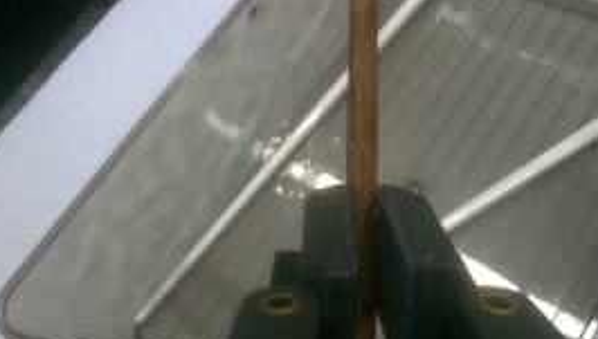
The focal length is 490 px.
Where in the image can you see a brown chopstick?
[360,57]

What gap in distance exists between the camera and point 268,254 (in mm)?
223

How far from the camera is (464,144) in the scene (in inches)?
8.62

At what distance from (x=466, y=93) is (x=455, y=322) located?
0.598 ft

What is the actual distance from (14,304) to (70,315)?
1.07 inches

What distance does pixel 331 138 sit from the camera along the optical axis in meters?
0.239

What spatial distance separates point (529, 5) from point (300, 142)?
0.132 metres

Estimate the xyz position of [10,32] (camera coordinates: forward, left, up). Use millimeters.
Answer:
(1149, 656, 311)

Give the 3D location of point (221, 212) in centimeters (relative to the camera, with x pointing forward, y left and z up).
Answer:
(23.3, 3.6, -2.0)

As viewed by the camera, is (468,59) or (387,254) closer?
(387,254)

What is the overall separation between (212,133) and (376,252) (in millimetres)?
135

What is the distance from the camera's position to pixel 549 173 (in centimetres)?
20.3

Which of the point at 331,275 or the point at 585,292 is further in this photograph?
the point at 585,292

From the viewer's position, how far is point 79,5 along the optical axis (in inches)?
48.82

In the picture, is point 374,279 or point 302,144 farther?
point 302,144

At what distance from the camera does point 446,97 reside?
231 mm

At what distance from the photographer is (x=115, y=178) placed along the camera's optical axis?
17.9 centimetres

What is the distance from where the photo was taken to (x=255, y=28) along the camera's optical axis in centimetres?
19.8
